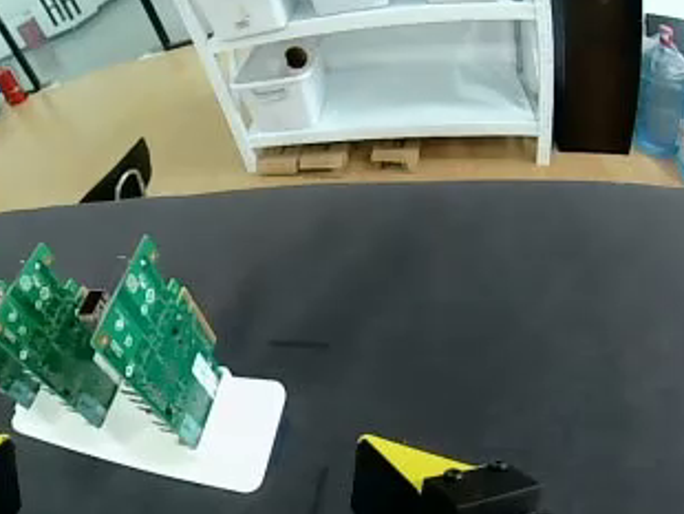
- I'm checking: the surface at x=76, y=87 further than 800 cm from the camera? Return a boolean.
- false
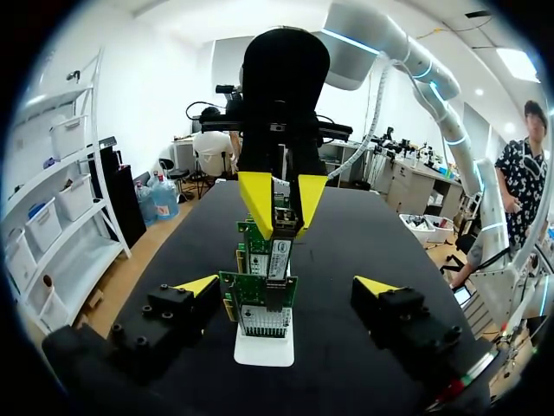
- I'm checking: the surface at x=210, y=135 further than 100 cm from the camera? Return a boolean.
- true
